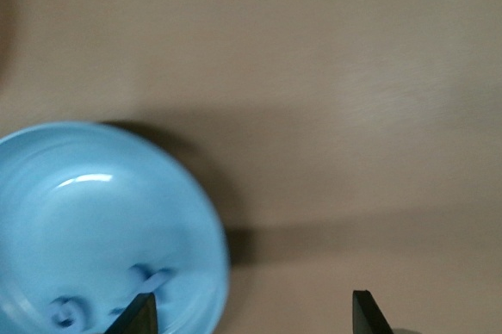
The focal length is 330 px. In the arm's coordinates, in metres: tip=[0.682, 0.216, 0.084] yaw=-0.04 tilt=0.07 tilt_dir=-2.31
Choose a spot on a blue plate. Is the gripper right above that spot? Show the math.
Blue plate: at (106, 221)
Going straight down, the gripper lands at: (266, 234)
Error right in the picture ≈ -0.119 m
Error up in the picture ≈ 0.012 m
Picture right, in the arm's axes = (cos(yaw), sin(yaw)) = (cos(-0.04), sin(-0.04)) = (0.999, -0.040)
Picture up, in the arm's axes = (-sin(yaw), cos(yaw)) = (0.040, 0.999)
Move = error right × picture right + error up × picture up = -0.119 × (0.999, -0.040) + 0.012 × (0.040, 0.999) = (-0.118, 0.017) m
New position = tip + move = (0.682, 0.216) + (-0.118, 0.017) = (0.564, 0.233) m
Distance to move = √((-0.118)² + 0.017²) = 0.119 m
Lined up (within 0.02 m)? 0.119 ≥ 0.02, so no
